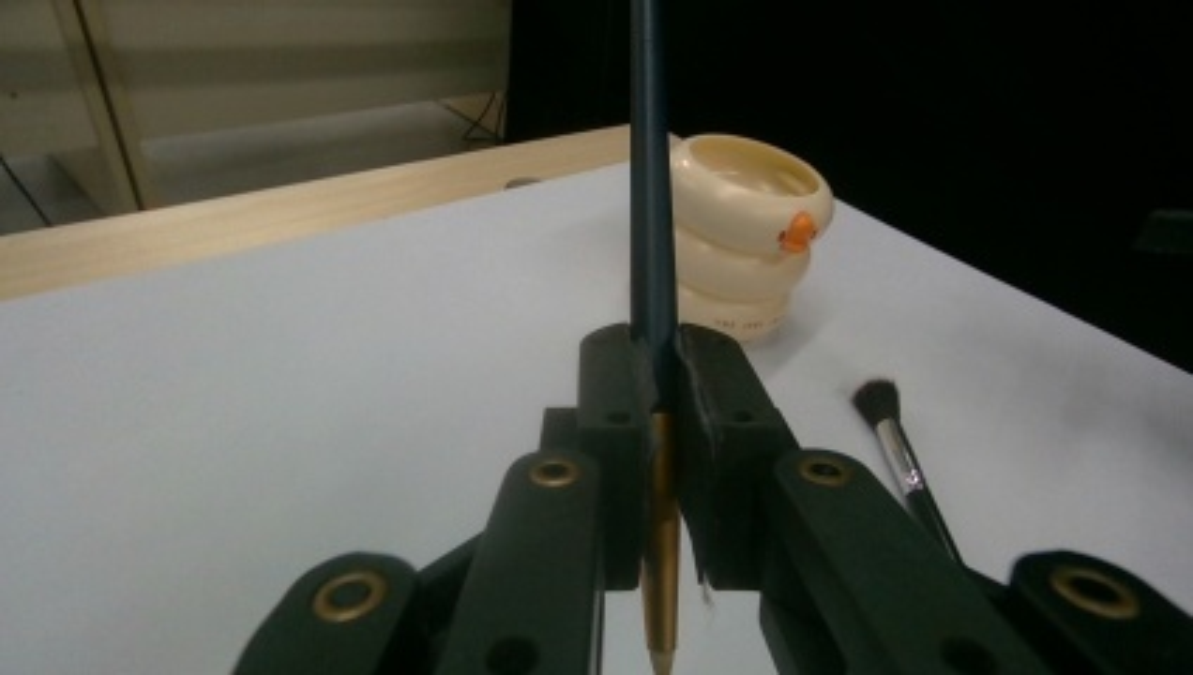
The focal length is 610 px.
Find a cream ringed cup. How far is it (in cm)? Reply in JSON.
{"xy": [747, 226], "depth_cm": 31.7}
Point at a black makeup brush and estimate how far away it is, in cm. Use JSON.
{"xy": [901, 448], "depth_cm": 31.6}
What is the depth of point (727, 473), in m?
0.07
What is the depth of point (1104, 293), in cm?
81.0
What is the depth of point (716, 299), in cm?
34.9
